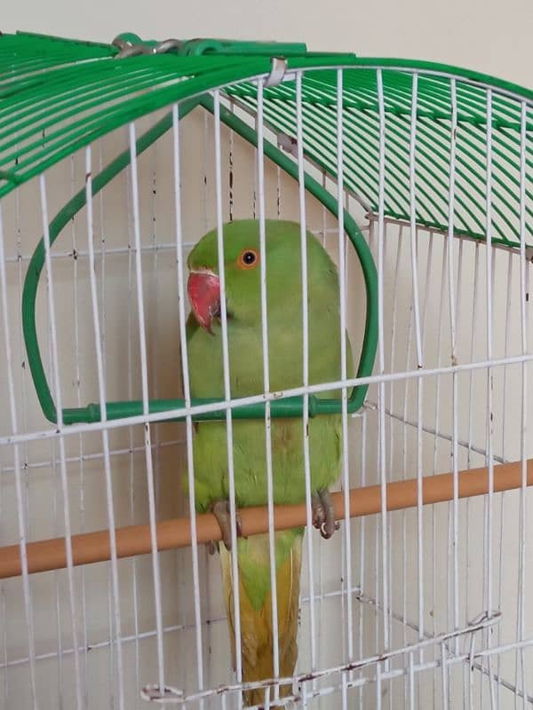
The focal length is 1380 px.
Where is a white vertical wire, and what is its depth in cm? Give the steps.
Position in the image: (265, 385)
Endpoints: (260, 79), (278, 696)
Span in pixels = √((278 - 260)² + (696 - 79)²) = 617 px
True span ≈ 22.0 cm
Distance from the camera = focal length · true span / span in pixels = 1380 · 22.0 / 617 = 49.2 cm
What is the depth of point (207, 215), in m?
0.684
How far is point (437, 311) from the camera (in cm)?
74.4
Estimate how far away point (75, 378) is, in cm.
65.9
